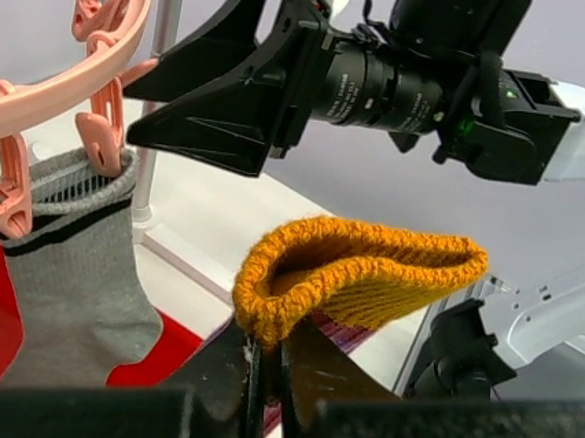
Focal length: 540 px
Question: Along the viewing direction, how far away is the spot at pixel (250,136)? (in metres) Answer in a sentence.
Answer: Relative to the camera, the spot at pixel (250,136) sits at a depth of 0.318 metres.

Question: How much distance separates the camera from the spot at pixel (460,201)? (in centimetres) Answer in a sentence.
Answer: The camera is separated from the spot at pixel (460,201) by 83.6 centimetres.

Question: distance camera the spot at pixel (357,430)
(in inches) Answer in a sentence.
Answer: Seen from the camera, the spot at pixel (357,430) lies at a depth of 1.3 inches.

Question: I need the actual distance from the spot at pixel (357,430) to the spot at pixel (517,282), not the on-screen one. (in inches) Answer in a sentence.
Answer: A straight line from the spot at pixel (357,430) to the spot at pixel (517,282) would be 35.7 inches long.

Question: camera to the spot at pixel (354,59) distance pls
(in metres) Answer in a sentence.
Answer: In camera coordinates, the spot at pixel (354,59) has a depth of 0.320 metres.

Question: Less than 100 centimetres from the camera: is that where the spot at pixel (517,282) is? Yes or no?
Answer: Yes

